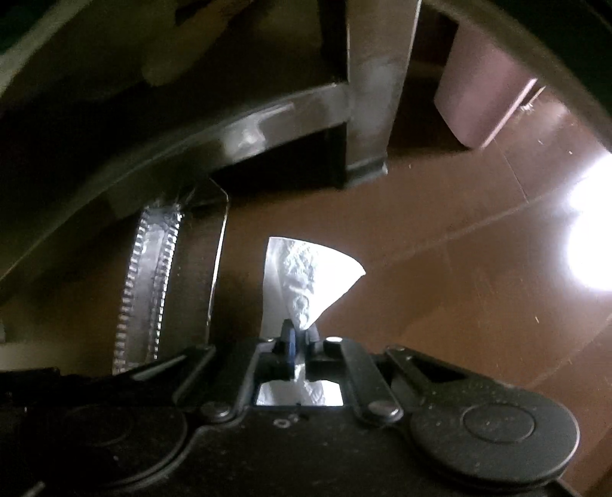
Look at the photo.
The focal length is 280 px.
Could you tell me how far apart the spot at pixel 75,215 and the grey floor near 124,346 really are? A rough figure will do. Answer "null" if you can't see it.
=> null
Measure how far the white wrapper near 301,278 and the spot at pixel 351,170 are from each other. A rough figure will do. Answer "null" if you can't see it.
=> roughly 10 cm
Give the pixel coordinates of a brown wooden floor. Answer "null" if you can't see it.
=> 439,249
